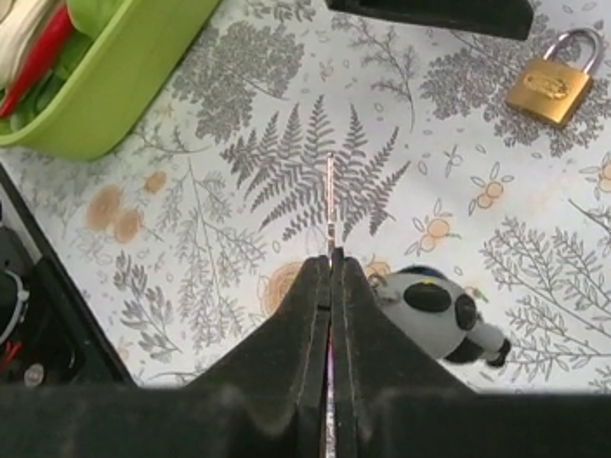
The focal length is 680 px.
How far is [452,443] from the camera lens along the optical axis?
3.3cm

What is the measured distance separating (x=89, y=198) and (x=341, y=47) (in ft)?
0.811

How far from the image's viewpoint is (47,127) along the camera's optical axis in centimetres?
51.2

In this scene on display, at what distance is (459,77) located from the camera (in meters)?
0.402

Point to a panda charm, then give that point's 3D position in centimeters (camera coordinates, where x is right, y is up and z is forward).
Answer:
(434,309), at (3.3, -2.0, 17.2)

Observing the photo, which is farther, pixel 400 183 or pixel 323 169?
pixel 323 169

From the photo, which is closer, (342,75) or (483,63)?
(483,63)

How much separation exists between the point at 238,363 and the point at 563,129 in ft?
1.001

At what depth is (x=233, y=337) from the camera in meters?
0.424

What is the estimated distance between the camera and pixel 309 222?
1.392 feet

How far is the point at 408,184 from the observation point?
0.393 m

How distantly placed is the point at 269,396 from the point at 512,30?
0.224 metres

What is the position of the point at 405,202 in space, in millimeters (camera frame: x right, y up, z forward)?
(58, 16, 390)

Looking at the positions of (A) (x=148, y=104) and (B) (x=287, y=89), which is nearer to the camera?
(B) (x=287, y=89)

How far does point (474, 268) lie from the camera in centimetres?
35.0

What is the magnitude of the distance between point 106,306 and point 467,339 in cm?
36.8

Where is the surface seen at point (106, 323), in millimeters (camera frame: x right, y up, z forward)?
(-140, -66, 496)

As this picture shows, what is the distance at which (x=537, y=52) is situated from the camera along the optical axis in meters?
0.377

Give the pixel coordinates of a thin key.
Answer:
(334, 205)
